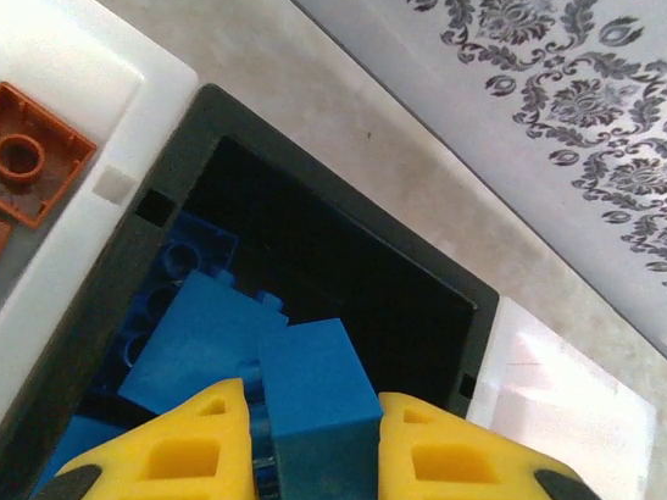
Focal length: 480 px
<question>How far are the point at (x=164, y=106) and the blue lego near (x=318, y=404) from each other (cm)?</question>
<answer>7.5 cm</answer>
<question>Depth reading at the blue lego near (x=318, y=404) (cm)?</question>
<answer>7.9 cm</answer>
<question>Report the depth value at the point at (x=338, y=18). Measure in cm.</question>
<answer>23.7 cm</answer>
<question>does the point at (x=98, y=387) sit closer to the lens than the point at (x=248, y=28) does</question>
<answer>yep</answer>
<question>How far away from the viewer does the point at (x=266, y=9) sit (cm)?</question>
<answer>21.6 cm</answer>
